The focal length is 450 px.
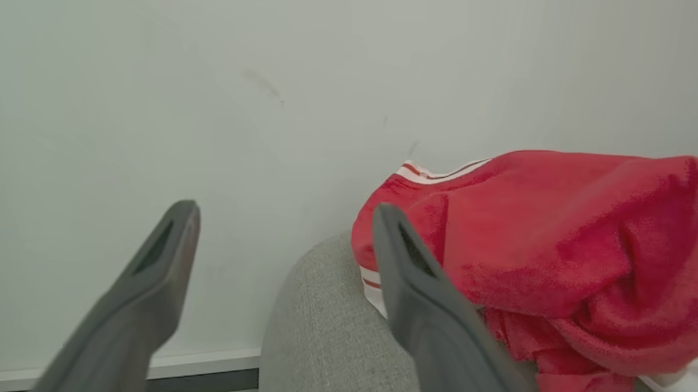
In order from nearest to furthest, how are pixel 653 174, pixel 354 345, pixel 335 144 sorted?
pixel 653 174 < pixel 354 345 < pixel 335 144

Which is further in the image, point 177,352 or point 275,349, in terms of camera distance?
point 177,352

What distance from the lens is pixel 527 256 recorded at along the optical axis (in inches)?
7.88

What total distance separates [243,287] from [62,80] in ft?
1.008

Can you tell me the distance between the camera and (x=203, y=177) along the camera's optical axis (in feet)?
1.515

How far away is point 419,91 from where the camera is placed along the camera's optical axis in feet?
1.548

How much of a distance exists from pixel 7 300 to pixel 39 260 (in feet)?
0.248

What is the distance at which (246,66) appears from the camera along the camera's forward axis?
419mm

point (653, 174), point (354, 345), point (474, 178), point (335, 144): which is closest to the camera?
point (653, 174)

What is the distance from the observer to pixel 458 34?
0.453 meters

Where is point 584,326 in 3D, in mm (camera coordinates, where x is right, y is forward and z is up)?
(98, 198, -55)

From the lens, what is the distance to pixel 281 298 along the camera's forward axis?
36.2 centimetres

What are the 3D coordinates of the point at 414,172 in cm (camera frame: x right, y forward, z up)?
(4.7, 33.8, 1.8)

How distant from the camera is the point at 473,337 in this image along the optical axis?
0.078m

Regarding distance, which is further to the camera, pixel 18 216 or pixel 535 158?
pixel 18 216

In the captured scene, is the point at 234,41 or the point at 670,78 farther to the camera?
the point at 670,78

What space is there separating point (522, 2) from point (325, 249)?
12.32 inches

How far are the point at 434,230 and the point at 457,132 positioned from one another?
0.273m

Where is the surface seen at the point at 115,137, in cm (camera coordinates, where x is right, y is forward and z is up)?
(-23.7, 42.1, 5.9)

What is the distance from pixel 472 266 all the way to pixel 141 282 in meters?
0.159

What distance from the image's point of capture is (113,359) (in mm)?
66

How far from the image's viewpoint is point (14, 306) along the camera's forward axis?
0.483 metres

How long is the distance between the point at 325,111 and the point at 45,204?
0.315 metres
